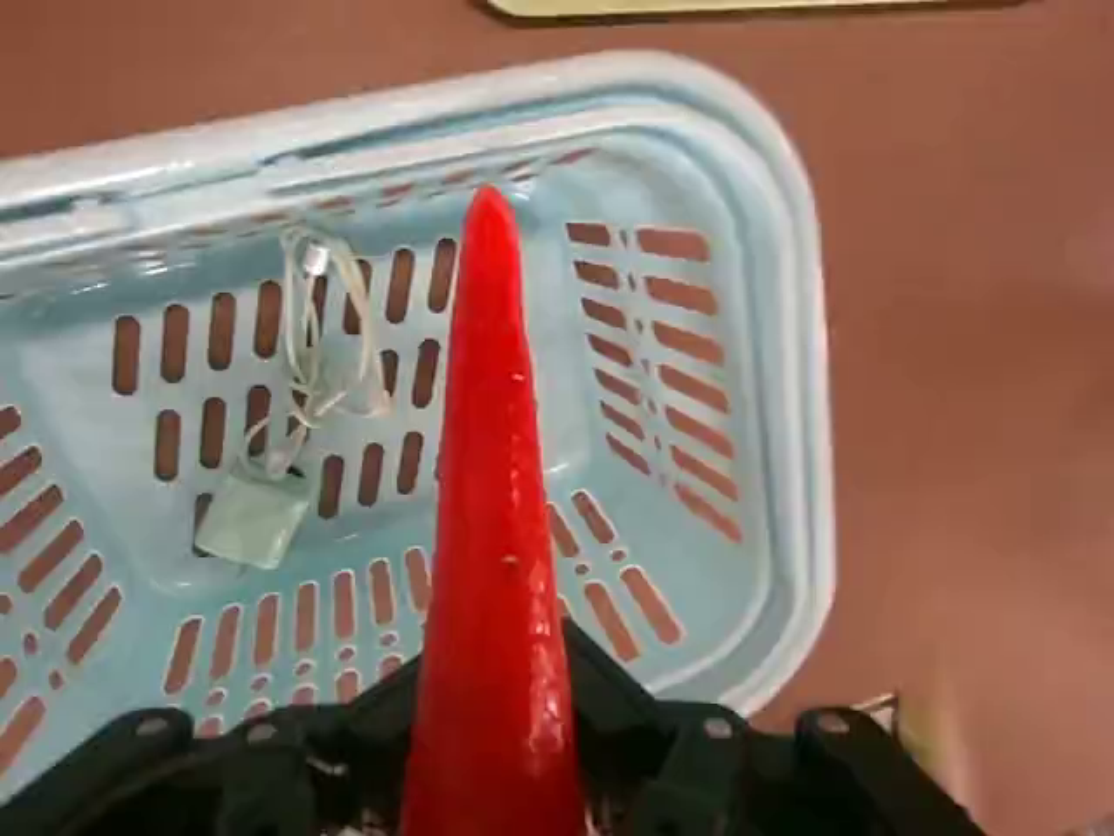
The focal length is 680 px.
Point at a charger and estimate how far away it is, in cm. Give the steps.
Pixel: (255, 521)
Endpoints: (264, 568), (354, 255)
Size in pixels = √((354 - 264)² + (568 - 255)²) = 326 px
True size ≈ 16.2 cm
Depth = focal length × true size / size in pixels = 680 × 16.2 / 326 = 33.8 cm
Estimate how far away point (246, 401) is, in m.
0.336
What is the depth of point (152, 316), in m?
0.311
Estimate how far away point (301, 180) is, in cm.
15.9
